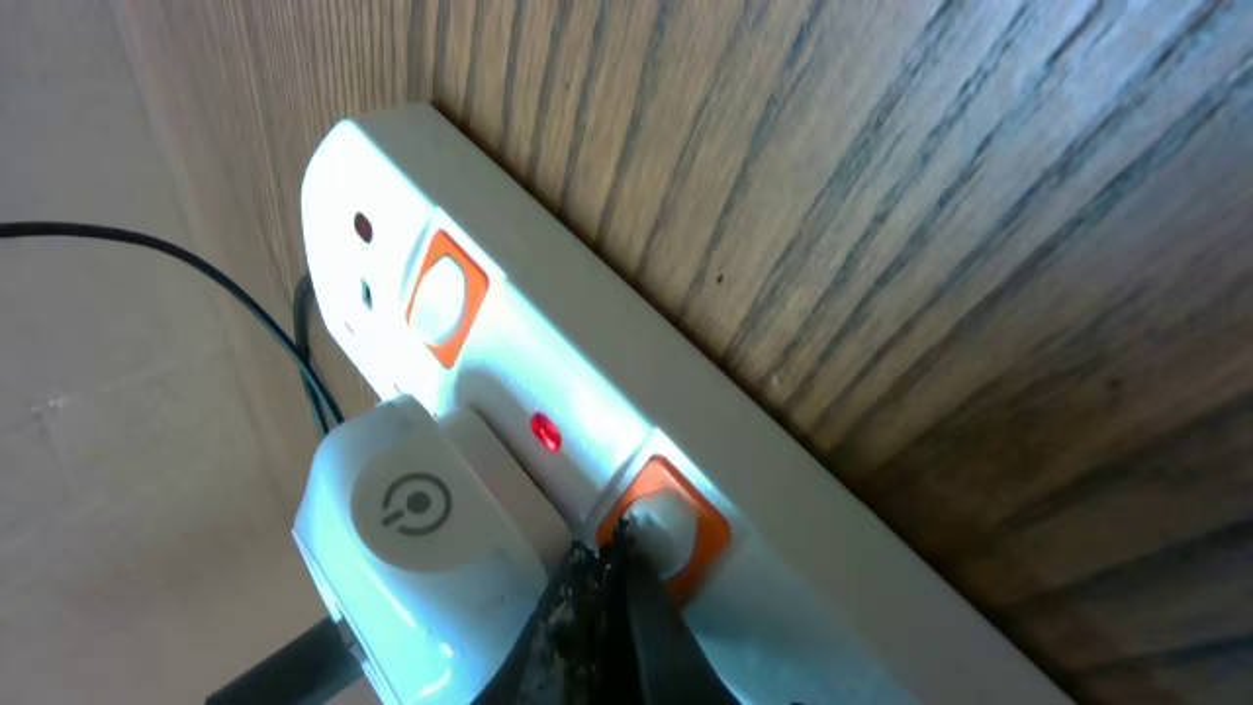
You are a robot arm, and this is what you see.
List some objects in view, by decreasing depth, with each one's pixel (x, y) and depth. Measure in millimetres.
black cable: [302, 294], 254 mm
white power strip: [447, 286], 110 mm

